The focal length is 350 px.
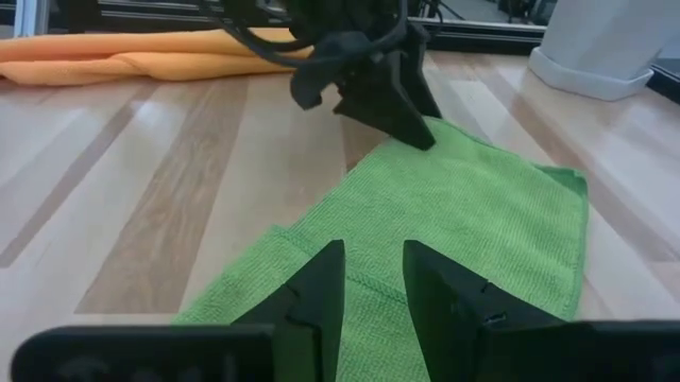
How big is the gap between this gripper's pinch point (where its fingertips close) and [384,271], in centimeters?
8.1

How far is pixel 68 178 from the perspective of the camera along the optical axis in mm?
224

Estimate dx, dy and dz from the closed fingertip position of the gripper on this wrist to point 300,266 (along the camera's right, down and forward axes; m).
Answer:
(-0.033, 0.021, 0.072)

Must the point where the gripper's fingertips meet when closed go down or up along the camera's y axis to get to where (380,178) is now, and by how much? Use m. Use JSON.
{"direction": "up", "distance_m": 0.028}

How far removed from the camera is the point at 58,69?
0.31m

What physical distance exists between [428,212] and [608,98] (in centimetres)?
32.1

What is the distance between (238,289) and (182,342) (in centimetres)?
14.0

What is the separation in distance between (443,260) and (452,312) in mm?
20

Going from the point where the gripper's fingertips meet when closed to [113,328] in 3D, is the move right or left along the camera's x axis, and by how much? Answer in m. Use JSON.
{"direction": "left", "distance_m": 0.034}

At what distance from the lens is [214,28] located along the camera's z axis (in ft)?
1.51

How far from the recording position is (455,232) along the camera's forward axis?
21.1cm

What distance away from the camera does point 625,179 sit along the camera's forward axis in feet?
0.89

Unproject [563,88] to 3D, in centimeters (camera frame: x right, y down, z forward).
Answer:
(26.2, -12.3, 40.3)

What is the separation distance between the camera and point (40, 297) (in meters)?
0.16

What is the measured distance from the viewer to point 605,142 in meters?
0.32

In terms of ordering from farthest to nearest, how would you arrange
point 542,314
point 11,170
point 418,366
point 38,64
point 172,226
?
point 38,64
point 11,170
point 172,226
point 418,366
point 542,314

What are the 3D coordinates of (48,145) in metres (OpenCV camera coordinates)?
(-0.215, -0.034, 0.249)

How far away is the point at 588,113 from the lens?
0.36m

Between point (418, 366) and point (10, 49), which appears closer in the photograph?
point (418, 366)

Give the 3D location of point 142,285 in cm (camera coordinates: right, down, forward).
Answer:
(-9.8, 4.6, 16.8)

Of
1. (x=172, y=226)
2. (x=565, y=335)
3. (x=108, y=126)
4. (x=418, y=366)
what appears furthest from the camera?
(x=108, y=126)

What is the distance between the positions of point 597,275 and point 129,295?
0.823 ft

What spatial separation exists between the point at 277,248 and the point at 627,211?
0.24 meters

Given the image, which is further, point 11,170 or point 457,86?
point 457,86

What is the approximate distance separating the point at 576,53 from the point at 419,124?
25.3cm

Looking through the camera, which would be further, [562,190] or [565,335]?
[562,190]

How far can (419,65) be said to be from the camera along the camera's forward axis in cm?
31.5
